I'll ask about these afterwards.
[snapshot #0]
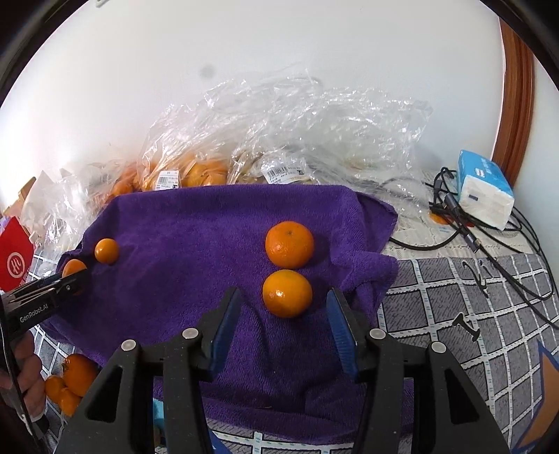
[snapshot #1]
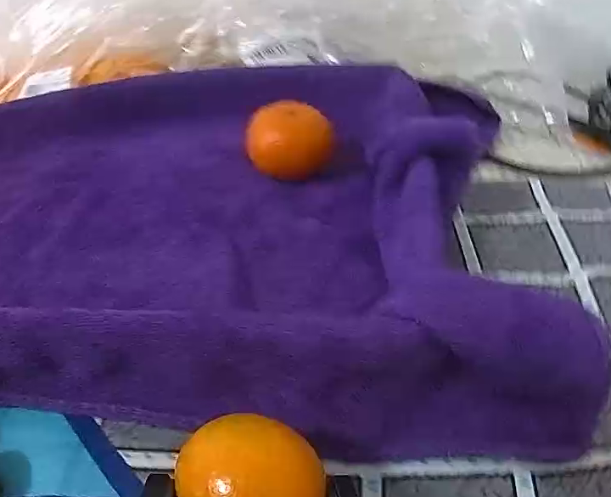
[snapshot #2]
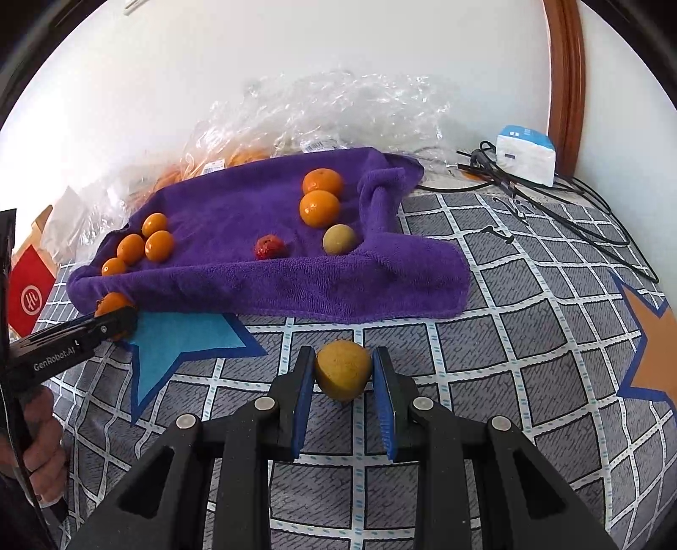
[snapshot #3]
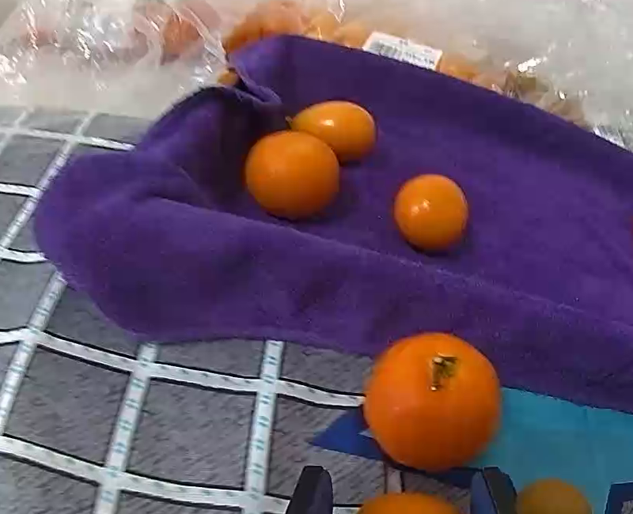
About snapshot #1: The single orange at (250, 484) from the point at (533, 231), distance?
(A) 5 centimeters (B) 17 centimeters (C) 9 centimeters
(B)
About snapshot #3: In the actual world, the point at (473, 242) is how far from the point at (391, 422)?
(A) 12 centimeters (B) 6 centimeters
(A)
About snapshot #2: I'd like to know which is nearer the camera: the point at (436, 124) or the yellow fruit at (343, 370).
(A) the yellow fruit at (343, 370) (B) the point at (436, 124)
(A)
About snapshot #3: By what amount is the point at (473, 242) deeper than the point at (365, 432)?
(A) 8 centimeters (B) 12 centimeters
(A)
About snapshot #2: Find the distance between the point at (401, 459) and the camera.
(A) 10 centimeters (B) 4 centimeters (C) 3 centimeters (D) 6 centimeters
(D)
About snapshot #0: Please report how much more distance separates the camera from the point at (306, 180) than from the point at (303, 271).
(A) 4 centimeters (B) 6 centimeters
(B)
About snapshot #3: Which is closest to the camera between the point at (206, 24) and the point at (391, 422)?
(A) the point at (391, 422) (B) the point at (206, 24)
(A)
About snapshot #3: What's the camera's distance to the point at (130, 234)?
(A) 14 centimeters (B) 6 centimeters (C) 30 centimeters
(A)
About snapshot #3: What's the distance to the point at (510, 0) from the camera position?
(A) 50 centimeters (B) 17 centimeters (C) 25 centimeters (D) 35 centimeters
(D)
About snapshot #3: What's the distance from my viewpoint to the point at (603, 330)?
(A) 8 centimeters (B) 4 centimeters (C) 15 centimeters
(C)
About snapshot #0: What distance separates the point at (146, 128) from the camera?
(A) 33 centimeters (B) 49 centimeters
(A)
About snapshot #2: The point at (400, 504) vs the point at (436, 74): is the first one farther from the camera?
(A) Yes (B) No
(B)
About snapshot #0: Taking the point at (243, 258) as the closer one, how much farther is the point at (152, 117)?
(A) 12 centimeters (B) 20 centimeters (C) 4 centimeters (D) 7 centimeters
(A)
